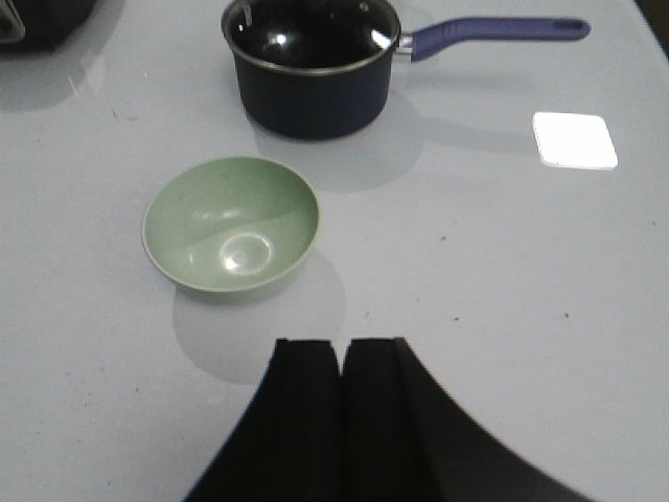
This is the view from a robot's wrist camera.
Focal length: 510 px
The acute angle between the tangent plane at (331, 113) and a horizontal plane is 87°.
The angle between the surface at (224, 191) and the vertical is 10°.
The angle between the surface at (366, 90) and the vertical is 4°.
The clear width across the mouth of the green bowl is 0.132 m.
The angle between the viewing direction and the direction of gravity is 36°.
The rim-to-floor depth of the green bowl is 0.052 m.
